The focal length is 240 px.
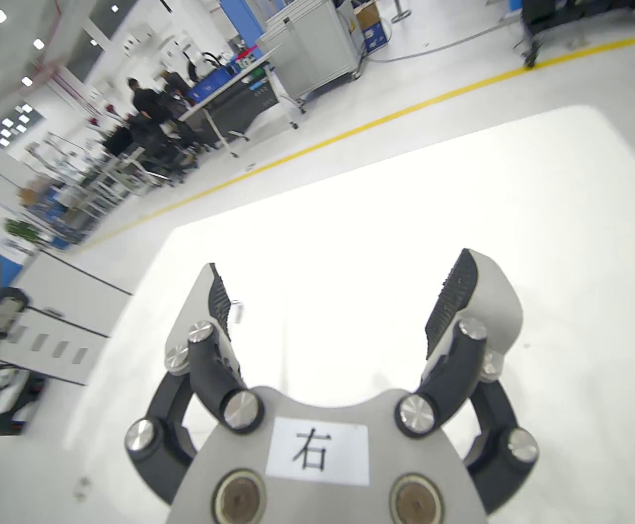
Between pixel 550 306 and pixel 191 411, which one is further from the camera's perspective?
pixel 191 411

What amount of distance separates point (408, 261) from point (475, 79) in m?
2.028

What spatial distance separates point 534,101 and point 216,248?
1.724 m

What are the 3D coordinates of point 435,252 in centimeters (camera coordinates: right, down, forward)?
(13.5, 0.6, 27.6)

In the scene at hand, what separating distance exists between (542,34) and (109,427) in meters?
2.682

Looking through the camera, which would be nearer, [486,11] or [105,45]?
[486,11]

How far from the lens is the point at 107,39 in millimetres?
4658

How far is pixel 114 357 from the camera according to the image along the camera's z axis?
53.7 centimetres

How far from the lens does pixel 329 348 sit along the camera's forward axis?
0.276m

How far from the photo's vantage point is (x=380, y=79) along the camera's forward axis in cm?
236.3

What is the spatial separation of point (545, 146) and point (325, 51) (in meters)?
3.128

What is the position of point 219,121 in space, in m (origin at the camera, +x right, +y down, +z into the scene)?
(-1.318, -1.648, 3.023)

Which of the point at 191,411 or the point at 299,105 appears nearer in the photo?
the point at 191,411

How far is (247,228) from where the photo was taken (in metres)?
0.526

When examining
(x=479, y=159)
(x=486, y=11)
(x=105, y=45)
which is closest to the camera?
(x=479, y=159)

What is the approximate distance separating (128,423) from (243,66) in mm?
3289

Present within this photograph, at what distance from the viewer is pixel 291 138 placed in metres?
2.669

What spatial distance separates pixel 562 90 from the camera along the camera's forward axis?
3.694 feet

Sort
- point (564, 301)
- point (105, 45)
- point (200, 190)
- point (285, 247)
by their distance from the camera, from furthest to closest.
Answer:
1. point (105, 45)
2. point (200, 190)
3. point (285, 247)
4. point (564, 301)

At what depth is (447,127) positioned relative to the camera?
1.450 metres

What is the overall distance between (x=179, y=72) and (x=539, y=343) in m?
4.872

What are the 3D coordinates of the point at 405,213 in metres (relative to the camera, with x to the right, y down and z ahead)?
(0.119, -0.047, 0.329)

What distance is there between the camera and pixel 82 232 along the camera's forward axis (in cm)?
440.6
